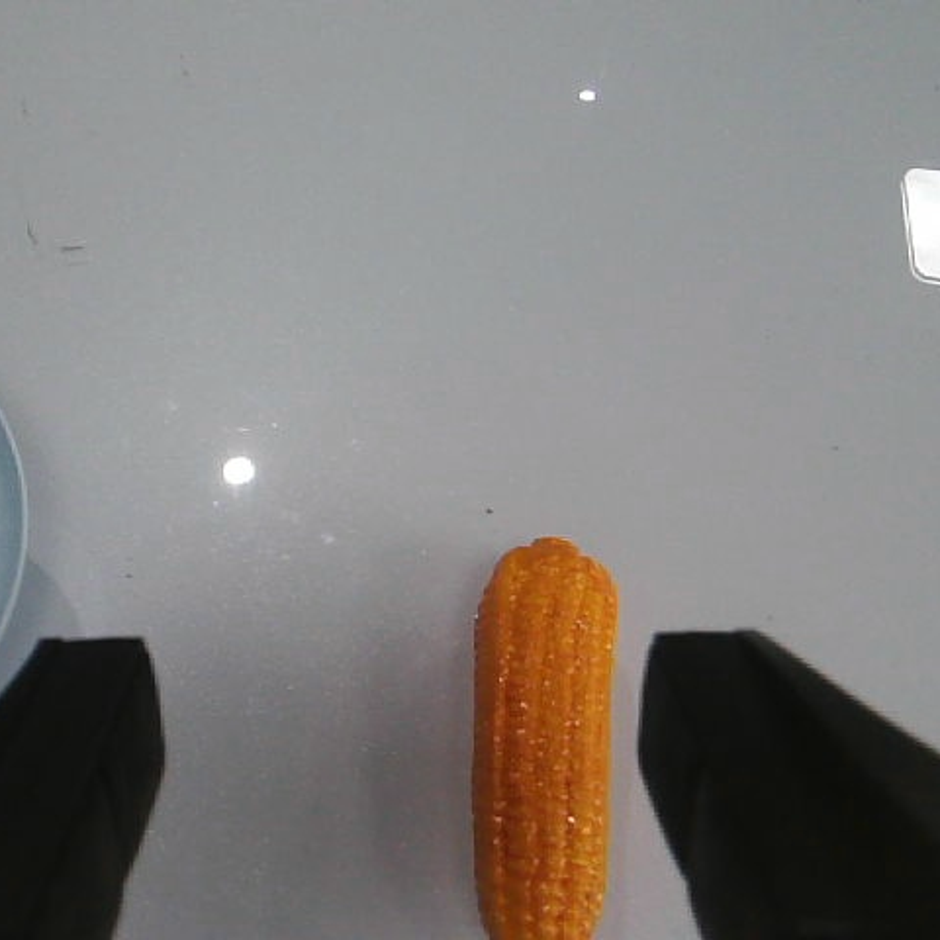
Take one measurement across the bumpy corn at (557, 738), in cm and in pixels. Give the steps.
Physical size: about 4.1 cm
Edge pixels: (475, 737), (610, 739)
Apparent size = sqrt((610 - 475)^2 + (739 - 737)^2) = 135 px
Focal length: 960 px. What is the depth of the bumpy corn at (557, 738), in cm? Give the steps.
Distance = focal length * physical size / apparent size = 960 * 4.1 / 135 = 29.2 cm
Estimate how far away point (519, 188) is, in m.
0.48
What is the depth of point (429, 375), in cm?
41.9
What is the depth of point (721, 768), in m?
0.09
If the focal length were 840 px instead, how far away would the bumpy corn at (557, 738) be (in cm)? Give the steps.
Distance = focal length * physical size / apparent size = 840 * 4.1 / 135 = 25.5 cm
